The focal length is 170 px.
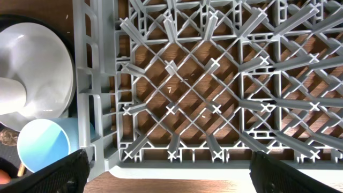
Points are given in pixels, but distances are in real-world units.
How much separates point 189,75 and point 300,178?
9.33 inches

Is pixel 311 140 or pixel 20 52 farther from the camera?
pixel 20 52

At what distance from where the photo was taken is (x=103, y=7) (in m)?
0.251

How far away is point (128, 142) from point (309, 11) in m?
0.297

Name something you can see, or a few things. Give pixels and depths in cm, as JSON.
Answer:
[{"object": "blue cup", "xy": [43, 147], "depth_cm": 26.4}]

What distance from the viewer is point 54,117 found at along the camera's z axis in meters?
0.306

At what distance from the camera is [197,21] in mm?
278

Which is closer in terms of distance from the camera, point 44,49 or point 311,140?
point 311,140

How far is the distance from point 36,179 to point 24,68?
1.136 ft

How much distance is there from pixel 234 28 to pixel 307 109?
149 millimetres

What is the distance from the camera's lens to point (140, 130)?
0.301 metres

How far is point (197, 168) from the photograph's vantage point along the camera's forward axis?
26.6 cm

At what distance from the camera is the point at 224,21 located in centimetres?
27.1

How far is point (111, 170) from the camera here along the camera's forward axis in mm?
271

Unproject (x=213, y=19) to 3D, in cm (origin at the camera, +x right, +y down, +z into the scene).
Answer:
(5.1, -8.9, 20.1)

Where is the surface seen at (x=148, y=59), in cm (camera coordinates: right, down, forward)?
(-3.6, -6.2, 29.7)

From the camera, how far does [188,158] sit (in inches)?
11.32
